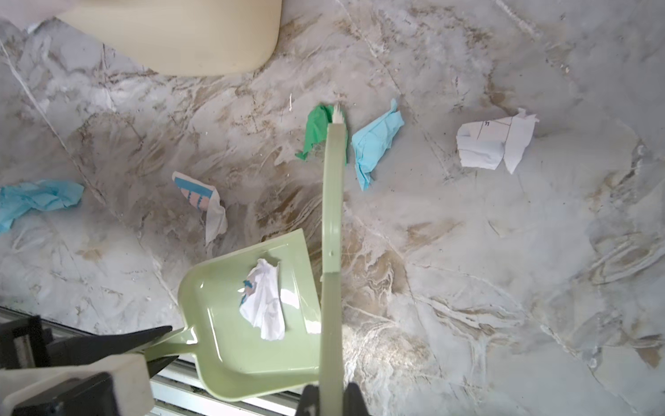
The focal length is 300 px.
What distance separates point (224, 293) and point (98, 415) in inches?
5.22

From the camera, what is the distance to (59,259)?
0.412m

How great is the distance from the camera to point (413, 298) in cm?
31.3

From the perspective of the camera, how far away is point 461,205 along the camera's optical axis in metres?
0.308

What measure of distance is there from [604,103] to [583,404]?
0.265m

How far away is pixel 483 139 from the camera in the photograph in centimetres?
28.7

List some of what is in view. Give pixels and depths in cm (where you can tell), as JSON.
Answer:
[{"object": "green scrap", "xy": [317, 129], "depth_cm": 31.6}, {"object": "brush", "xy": [332, 204]}]

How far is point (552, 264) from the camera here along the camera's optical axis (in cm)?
28.8

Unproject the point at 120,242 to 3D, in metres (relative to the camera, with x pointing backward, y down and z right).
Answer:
(-0.392, 0.044, -0.278)

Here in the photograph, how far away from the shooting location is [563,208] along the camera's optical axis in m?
0.289

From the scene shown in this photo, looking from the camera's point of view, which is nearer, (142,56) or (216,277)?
(216,277)

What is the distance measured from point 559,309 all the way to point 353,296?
0.199 meters

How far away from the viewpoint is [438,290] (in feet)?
1.011

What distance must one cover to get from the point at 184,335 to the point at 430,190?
10.52 inches

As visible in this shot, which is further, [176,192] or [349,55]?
[176,192]

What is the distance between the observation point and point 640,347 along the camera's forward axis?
269 mm

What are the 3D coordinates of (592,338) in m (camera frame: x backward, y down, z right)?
(-0.277, 0.116, 0.245)

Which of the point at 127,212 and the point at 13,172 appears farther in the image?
the point at 13,172
